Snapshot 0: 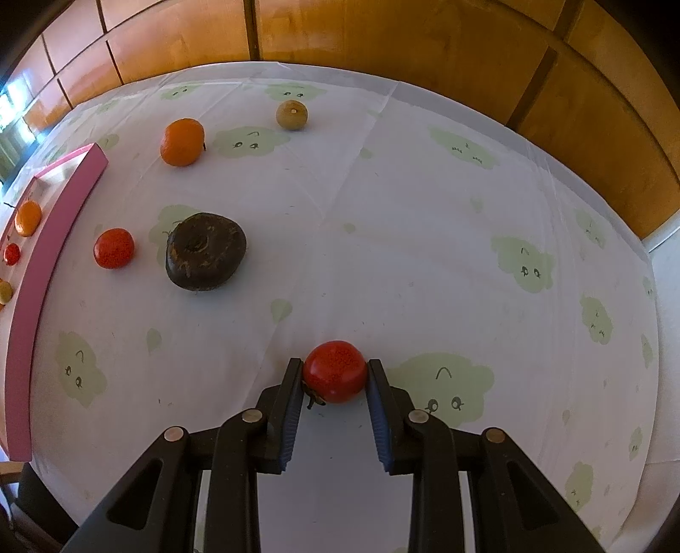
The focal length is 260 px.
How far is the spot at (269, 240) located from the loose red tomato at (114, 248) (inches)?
4.0 in
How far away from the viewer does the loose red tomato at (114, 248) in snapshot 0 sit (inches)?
4.6 in
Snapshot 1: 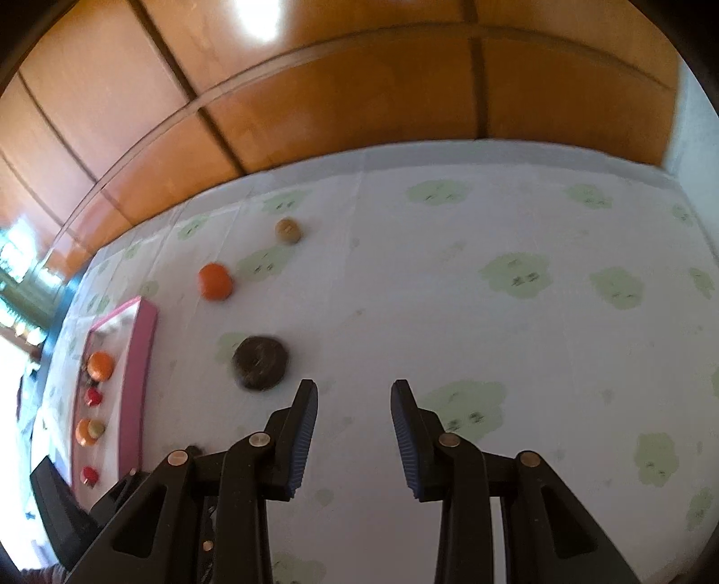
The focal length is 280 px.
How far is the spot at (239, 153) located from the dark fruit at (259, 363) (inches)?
14.1 in
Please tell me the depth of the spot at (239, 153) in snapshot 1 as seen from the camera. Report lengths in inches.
14.2 in
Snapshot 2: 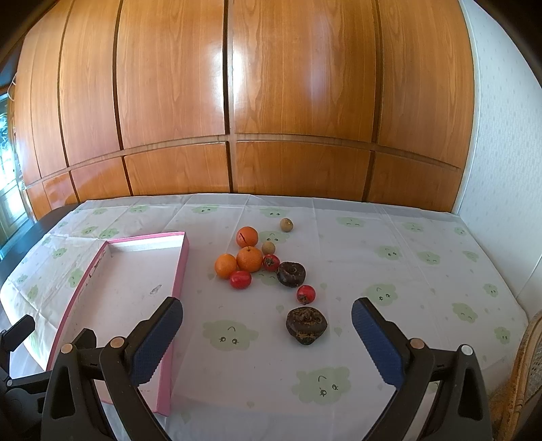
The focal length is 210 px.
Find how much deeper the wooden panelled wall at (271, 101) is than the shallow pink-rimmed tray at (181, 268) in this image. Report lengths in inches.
5.2 in
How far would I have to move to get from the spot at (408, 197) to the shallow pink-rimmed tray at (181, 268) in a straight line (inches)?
24.6 in
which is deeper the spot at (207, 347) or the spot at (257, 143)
The spot at (257, 143)
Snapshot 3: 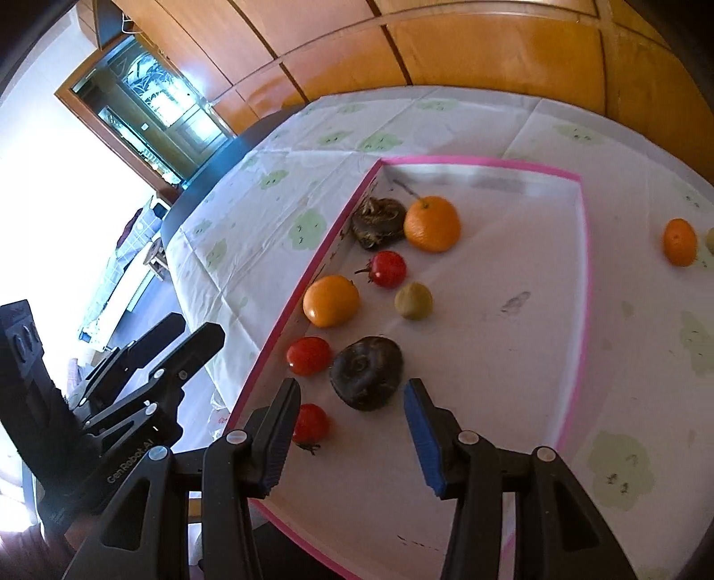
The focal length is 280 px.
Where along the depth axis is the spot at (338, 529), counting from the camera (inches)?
5.2 in
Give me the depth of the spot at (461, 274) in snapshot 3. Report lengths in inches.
6.9 in
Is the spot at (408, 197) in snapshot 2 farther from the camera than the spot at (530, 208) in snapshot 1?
Yes
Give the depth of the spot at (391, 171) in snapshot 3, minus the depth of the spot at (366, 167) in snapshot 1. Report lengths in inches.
-2.4 in
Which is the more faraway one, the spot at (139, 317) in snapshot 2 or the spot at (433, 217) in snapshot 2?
The spot at (433, 217) in snapshot 2
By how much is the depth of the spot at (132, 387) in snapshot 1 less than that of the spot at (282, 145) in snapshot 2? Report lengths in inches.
11.0 in
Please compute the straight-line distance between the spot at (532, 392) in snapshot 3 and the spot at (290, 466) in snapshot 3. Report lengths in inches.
6.3 in
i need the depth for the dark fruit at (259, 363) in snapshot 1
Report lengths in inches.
7.4 in
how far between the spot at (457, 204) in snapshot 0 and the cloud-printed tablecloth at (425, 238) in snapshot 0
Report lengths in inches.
1.8 in
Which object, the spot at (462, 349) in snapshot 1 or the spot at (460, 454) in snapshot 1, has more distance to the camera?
The spot at (462, 349) in snapshot 1
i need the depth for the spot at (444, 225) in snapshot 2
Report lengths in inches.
17.4 in
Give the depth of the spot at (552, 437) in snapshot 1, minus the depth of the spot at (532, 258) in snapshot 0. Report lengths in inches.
-1.0 in
